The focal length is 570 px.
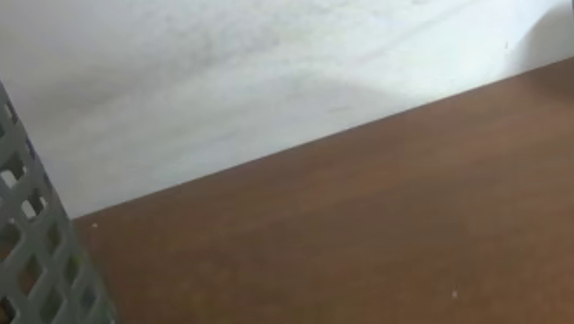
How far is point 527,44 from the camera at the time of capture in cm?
57.5

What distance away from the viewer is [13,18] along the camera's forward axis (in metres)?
0.619

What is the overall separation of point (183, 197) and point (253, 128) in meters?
0.110

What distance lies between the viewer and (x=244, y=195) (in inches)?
23.25

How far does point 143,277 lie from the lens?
1.703 feet

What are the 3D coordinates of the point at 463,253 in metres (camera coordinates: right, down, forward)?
(0.121, 0.062, 0.374)

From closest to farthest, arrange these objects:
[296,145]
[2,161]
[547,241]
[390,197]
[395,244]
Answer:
[2,161] → [547,241] → [395,244] → [390,197] → [296,145]

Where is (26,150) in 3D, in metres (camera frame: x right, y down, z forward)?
(-0.145, -0.006, 0.335)

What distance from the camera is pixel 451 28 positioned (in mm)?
576

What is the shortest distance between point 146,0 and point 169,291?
0.972ft

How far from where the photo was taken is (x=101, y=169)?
27.18 inches

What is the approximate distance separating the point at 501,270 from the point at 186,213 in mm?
354

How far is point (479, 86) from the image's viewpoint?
60.0 cm

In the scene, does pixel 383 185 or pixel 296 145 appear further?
pixel 296 145

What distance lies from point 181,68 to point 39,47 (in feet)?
0.490

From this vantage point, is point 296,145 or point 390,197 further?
point 296,145

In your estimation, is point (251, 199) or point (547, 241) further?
point (251, 199)

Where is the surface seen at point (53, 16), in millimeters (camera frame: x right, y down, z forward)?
(-236, -147, 614)

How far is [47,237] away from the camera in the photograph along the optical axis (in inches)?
13.46

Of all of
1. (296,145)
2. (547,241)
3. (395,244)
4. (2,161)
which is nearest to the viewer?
(2,161)

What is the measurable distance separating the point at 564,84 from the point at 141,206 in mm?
473

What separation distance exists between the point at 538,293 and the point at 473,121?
0.826 feet

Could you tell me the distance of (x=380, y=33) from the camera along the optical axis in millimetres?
586
